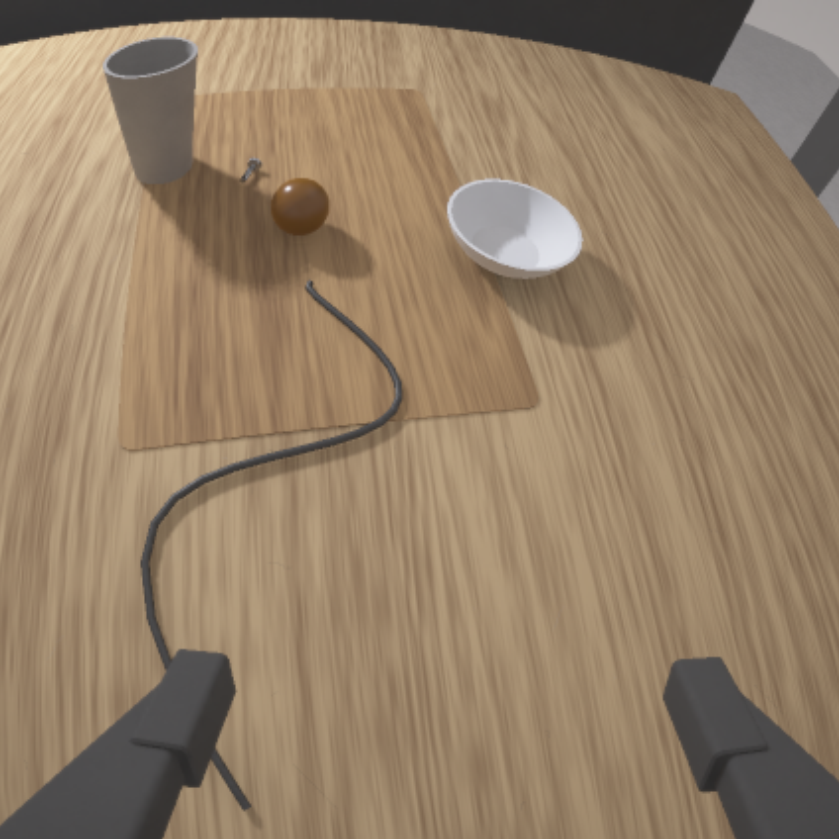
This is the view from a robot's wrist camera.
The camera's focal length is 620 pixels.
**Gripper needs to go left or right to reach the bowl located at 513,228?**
right

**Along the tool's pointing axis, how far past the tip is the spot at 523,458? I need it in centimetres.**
26.8 centimetres

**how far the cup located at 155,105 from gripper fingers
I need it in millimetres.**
443 millimetres

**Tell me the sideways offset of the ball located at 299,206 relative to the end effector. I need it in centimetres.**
left by 10.0 centimetres

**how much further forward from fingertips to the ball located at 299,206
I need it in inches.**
13.7 inches

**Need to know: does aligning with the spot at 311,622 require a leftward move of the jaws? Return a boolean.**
true

